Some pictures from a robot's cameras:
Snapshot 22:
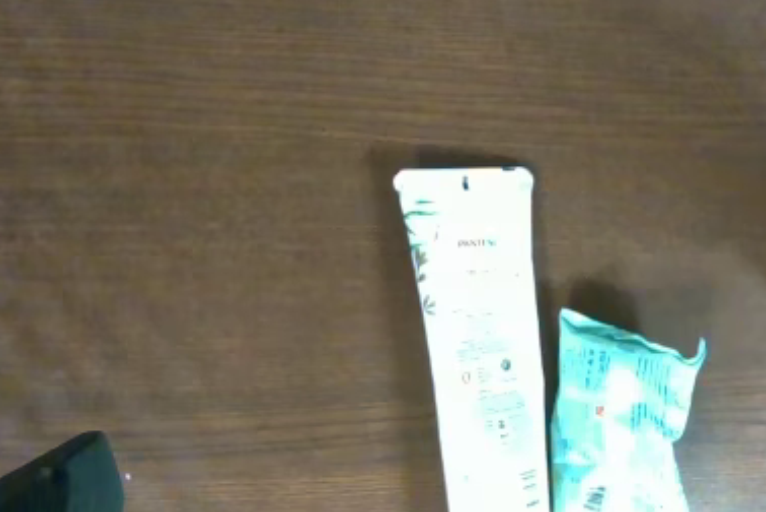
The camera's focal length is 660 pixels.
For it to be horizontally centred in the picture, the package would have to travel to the left.
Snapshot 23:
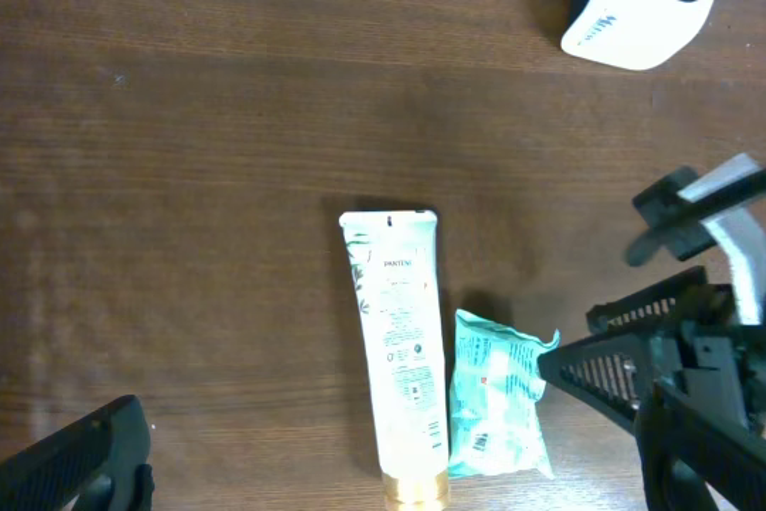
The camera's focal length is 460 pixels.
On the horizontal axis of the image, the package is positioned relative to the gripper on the right.
